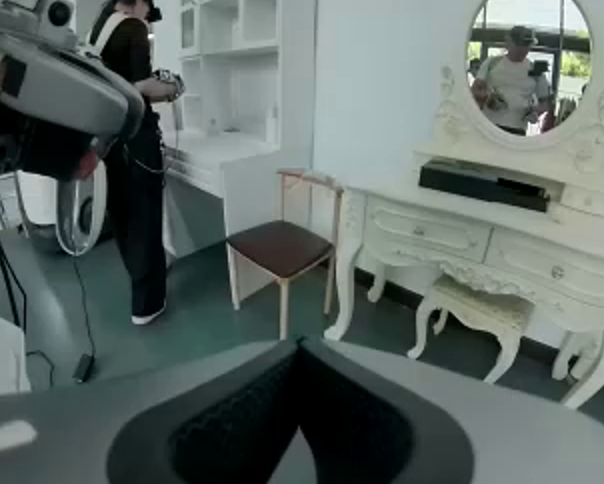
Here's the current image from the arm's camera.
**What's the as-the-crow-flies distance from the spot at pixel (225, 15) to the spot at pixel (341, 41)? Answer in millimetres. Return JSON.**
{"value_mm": 808}

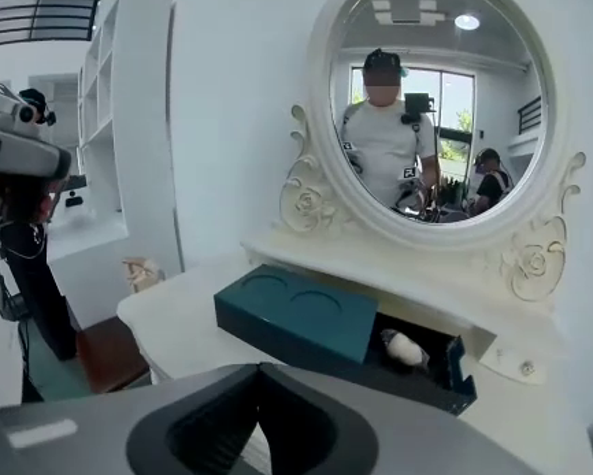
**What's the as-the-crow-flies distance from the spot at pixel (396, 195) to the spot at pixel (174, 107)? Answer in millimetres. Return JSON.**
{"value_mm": 947}

